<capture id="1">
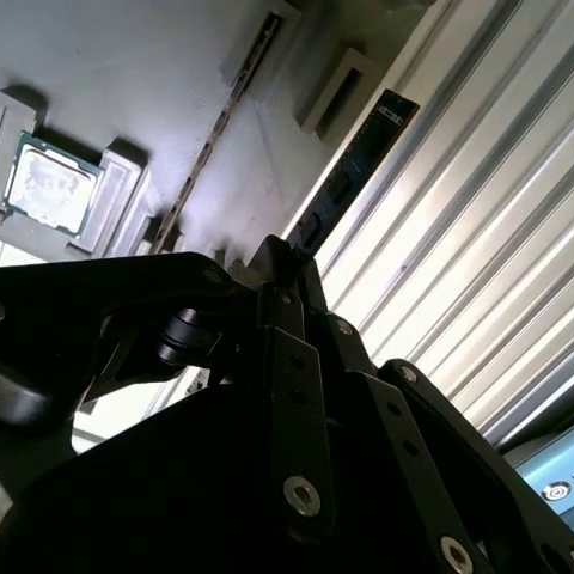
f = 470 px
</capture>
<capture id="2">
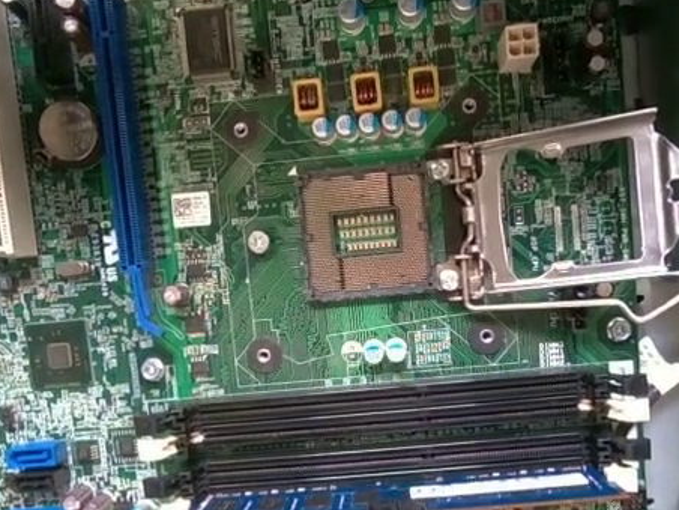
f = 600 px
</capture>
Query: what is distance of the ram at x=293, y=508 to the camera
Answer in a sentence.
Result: Its depth is about 188 mm.
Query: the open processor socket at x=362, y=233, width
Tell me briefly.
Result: Around 41 mm across.
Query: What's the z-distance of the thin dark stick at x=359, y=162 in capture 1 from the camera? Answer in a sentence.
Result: The camera is 135 mm from the thin dark stick at x=359, y=162 in capture 1.
